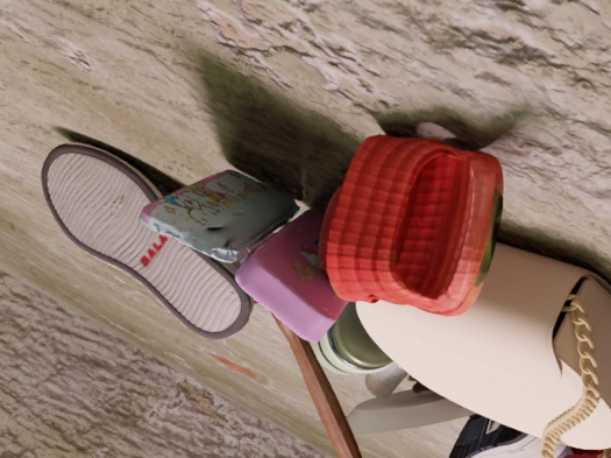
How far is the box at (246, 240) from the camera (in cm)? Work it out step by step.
Edge pixels: (156, 199), (331, 325)
Physical size parallel to the image plane: about 15.9 cm
Size in the image = sqrt((331 - 156)^2 + (325 - 199)^2) = 216 px
Focal length: about 1070 px
Distance from the camera = focal length * physical size / size in the image = 1070 * 15.9 / 216 = 78.8 cm
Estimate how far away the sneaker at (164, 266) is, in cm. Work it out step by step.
Edge pixels: (44, 159), (251, 313)
Physical size parallel to the image plane: about 26.0 cm
Size in the image = sqrt((251 - 44)^2 + (313 - 159)^2) = 258 px
Distance from the camera = focal length * physical size / size in the image = 1070 * 26.0 / 258 = 107.8 cm
